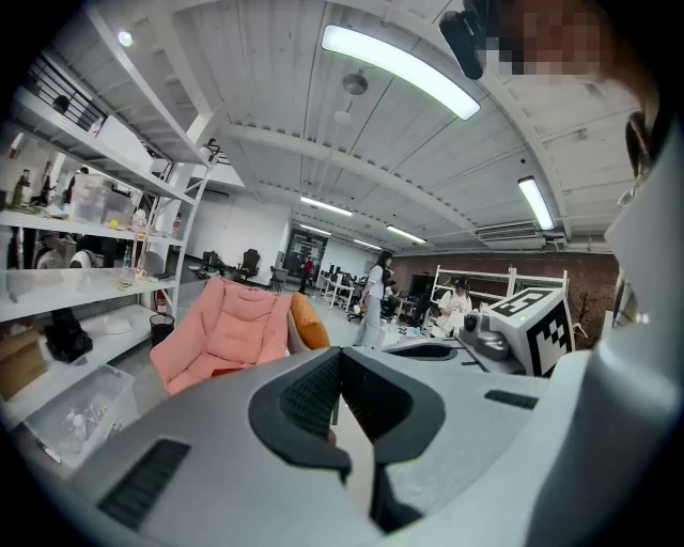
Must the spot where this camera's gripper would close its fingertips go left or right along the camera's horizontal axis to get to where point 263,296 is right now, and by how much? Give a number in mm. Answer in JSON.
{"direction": "left", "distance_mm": 559}

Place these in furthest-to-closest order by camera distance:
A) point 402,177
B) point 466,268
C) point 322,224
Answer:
point 322,224 > point 466,268 > point 402,177

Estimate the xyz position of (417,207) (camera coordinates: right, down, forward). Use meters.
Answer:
(1.643, -1.357, 3.150)

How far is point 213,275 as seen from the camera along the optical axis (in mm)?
3102

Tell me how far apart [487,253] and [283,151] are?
495.2cm

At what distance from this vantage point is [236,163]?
2.607m

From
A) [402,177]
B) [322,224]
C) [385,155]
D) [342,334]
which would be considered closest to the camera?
[385,155]

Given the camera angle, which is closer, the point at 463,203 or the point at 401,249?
the point at 463,203

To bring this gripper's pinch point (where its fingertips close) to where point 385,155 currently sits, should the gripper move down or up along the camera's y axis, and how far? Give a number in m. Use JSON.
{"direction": "up", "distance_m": 1.708}

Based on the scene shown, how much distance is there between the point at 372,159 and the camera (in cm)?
214.8

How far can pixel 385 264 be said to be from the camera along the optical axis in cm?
251.3

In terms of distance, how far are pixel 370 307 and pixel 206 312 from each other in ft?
6.642

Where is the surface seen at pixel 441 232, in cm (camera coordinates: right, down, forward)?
(274.9, -104.8, 391.4)

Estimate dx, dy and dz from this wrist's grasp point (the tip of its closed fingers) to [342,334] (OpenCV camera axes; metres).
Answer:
(0.027, 1.218, 2.954)

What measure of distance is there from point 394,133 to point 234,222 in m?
4.995

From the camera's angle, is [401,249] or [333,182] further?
[401,249]

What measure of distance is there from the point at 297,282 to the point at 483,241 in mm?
5301

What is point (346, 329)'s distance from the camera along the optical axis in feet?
11.122

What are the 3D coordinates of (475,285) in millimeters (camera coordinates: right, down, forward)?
(3084, 346, 3079)

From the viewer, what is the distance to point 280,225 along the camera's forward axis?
4920mm

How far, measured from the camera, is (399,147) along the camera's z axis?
1761 millimetres

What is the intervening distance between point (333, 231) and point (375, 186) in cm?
254.9

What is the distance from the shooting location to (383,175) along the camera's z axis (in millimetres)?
2314

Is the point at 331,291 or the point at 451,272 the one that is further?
the point at 331,291

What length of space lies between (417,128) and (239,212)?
16.944 feet

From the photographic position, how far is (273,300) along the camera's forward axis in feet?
3.611

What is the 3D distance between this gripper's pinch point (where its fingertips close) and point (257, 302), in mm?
1113
